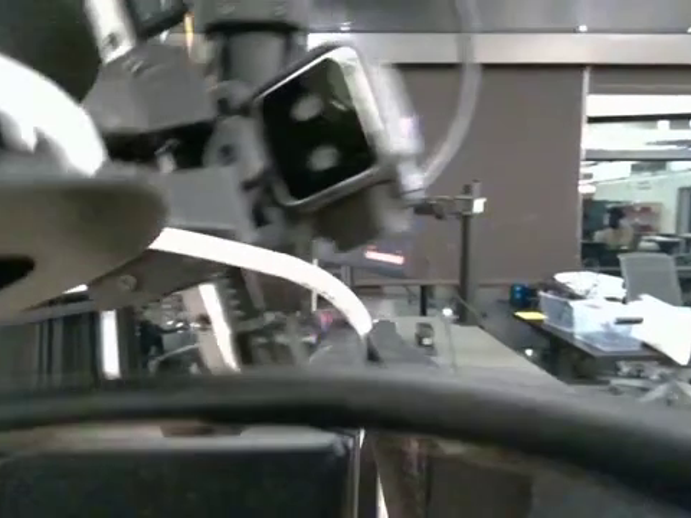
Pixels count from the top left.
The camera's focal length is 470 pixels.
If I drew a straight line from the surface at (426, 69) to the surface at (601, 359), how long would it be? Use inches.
82.1 in.
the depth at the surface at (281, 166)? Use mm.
165 mm.
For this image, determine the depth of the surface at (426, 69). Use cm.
308.5 cm.
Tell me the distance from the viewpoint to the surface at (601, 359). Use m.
1.896 m.
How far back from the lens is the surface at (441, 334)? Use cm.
114.7 cm.
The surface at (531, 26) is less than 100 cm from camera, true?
Nope.
